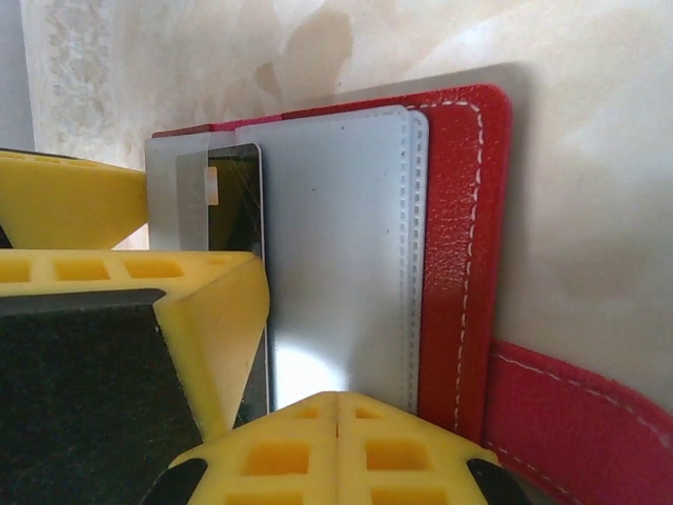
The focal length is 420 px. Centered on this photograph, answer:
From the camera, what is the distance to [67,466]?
0.060m

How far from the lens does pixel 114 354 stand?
59 millimetres

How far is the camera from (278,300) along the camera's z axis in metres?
0.109

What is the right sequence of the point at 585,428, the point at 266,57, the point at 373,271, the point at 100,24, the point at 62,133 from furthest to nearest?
the point at 62,133, the point at 100,24, the point at 266,57, the point at 373,271, the point at 585,428

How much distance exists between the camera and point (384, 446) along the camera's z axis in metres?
0.071

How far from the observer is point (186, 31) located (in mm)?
149

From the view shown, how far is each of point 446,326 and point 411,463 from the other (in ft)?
0.081

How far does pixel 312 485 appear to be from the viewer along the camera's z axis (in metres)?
0.058

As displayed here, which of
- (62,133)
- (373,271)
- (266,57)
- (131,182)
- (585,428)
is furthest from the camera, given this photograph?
(62,133)

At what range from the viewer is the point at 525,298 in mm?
67

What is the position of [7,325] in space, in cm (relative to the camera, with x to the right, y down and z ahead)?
(-4.1, 0.9, 5.1)

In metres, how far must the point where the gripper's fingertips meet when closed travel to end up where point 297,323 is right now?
0.024

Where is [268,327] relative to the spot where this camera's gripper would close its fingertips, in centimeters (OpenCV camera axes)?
(-1.9, -1.6, 2.0)

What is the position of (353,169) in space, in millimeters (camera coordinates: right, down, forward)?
(3, -17, 83)

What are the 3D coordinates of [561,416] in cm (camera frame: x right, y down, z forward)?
(3.5, 2.5, 6.3)

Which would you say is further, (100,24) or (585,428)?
(100,24)

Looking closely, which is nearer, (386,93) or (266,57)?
(386,93)

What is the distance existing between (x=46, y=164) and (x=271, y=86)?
9.3cm

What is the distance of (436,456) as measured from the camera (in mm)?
65

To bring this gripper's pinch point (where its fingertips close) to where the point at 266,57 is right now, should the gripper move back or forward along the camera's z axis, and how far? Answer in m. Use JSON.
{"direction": "forward", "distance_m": 0.020}

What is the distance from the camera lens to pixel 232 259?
0.089 m

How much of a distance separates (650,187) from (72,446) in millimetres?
87

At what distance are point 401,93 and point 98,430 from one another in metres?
0.078

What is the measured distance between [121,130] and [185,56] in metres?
0.090

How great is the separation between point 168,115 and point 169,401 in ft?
0.452

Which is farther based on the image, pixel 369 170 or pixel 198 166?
pixel 198 166

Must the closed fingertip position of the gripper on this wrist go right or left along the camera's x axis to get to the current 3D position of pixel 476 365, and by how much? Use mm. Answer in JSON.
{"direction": "right", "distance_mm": 23}
